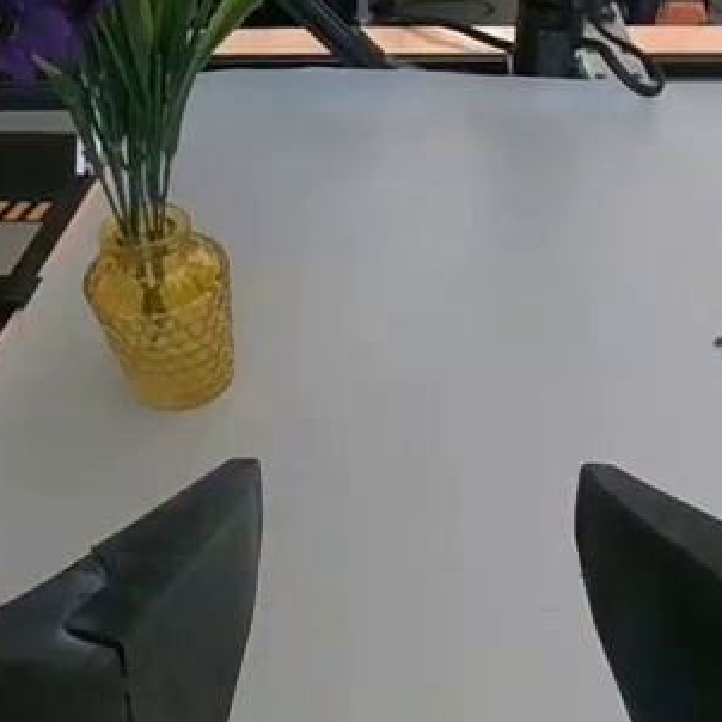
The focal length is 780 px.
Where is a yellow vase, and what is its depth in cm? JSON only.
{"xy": [161, 280], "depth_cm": 38.3}
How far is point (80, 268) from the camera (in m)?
0.52
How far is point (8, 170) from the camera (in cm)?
239.3
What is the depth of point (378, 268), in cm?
50.5
